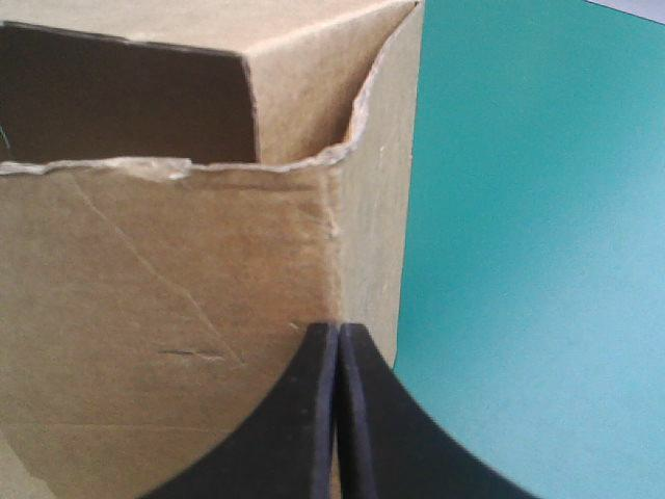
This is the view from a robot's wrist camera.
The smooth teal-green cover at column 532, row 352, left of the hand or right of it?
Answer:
right
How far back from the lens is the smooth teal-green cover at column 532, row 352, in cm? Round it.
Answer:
about 27 centimetres
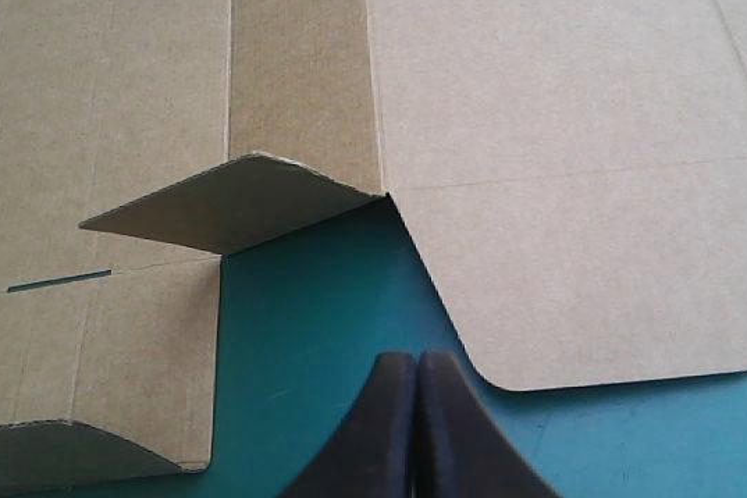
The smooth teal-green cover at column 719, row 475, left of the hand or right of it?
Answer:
right
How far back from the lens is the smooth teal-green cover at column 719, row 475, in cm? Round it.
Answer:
about 27 centimetres
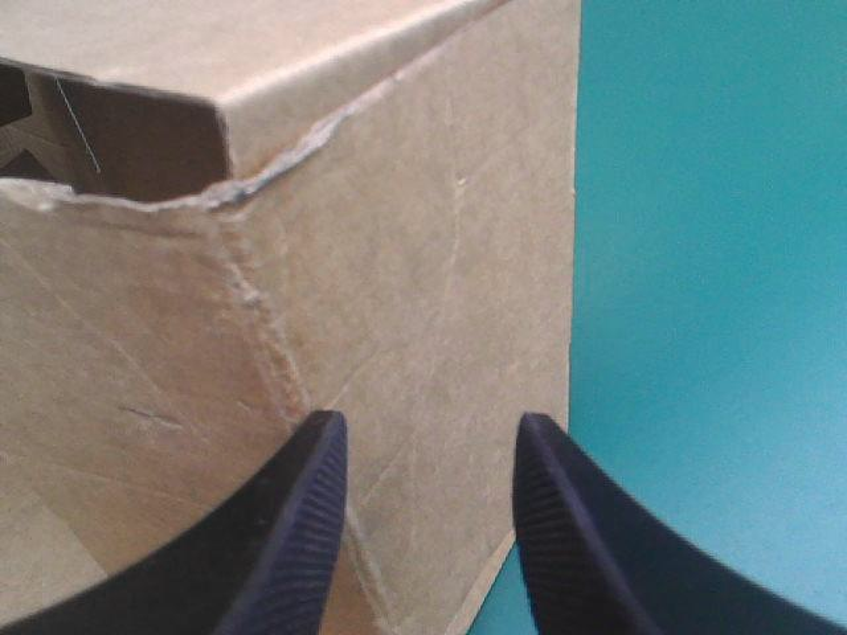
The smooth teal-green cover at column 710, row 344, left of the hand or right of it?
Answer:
right
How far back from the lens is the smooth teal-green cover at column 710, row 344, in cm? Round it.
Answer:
about 27 centimetres
